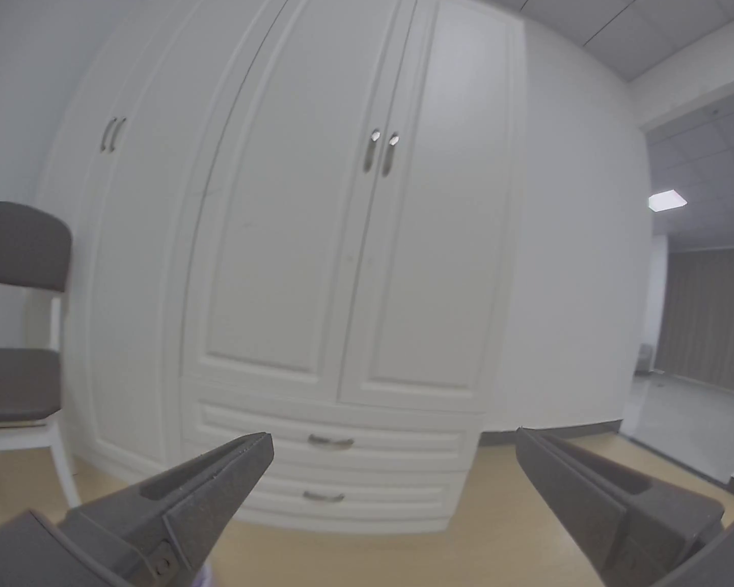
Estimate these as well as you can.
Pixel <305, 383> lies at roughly 59.3 centimeters from the camera.
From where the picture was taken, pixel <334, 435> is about 59.7 centimeters away.
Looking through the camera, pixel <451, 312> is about 61.6 centimeters away.
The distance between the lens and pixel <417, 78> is 59.0 centimeters.
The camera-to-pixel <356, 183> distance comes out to 59.1 centimeters.
